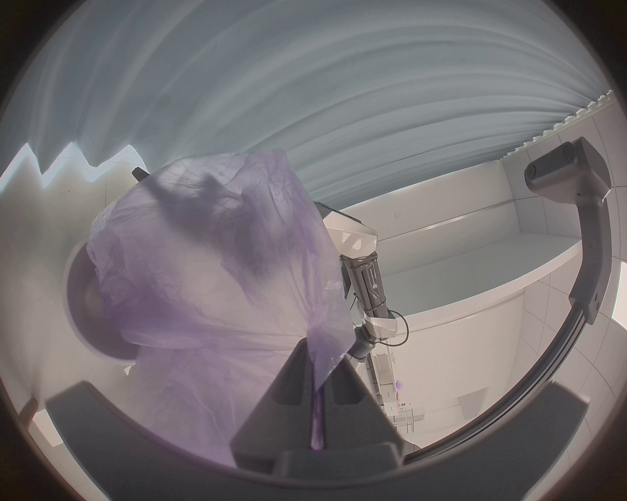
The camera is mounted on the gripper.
Measure how far the point at <345, 122> and the point at <399, 209> are from each other. [m] Roughly is fine. 1.7 m
Measure how far the point at <417, 285> and the point at <458, 178> are from each other. [m] Roughly is fine. 1.4 m
Measure how far the point at <428, 161> and the point at <448, 201> are from each other. [m] Roughly is fine. 1.0 m
Check if the point at <448, 201> is closer to camera than the point at <345, 122>. (Y/N) N
Compared to the point at <296, 101>, how much farther from the lens is the point at <417, 285> in m? Roughly is fine. 1.3 m
Looking at this photo, is the point at <428, 161> or the point at <399, 209> farther from where the picture was taken? the point at <399, 209>
Check whether the distance from the camera to the point at <458, 178> is below 0.7 m. (Y/N) N
